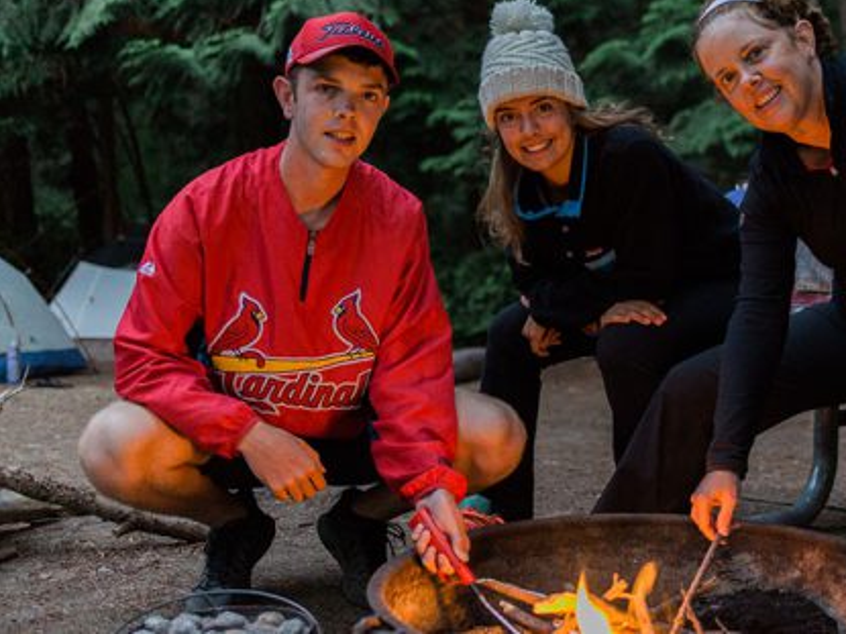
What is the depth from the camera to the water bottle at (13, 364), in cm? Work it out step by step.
Edge pixels: (13, 338), (14, 384)
Physical span across the line of sight ≈ 26.3 cm
Apparent span = √((14 - 13)² + (384 - 338)²) = 46 px
Focal length ≈ 1170 px
Depth = focal length × physical span / apparent span = 1170 × 26.3 / 46 = 668.9 cm
